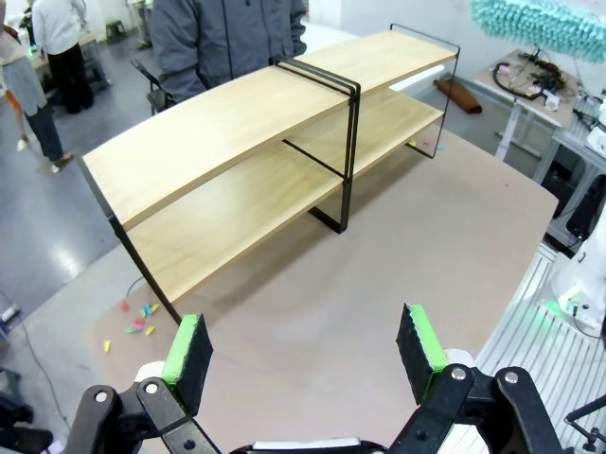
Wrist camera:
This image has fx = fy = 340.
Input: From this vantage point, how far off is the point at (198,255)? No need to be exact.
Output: 55 centimeters.
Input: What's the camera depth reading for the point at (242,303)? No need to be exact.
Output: 67 centimeters.
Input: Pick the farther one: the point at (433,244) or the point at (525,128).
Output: The point at (525,128).
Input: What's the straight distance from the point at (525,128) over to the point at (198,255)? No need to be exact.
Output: 328 centimeters.
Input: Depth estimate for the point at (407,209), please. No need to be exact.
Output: 83 centimeters.
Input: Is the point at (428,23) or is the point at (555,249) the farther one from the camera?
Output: The point at (428,23).
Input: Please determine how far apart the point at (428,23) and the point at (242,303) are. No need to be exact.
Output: 312 centimeters.
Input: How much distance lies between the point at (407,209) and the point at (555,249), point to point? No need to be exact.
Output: 169 centimeters.
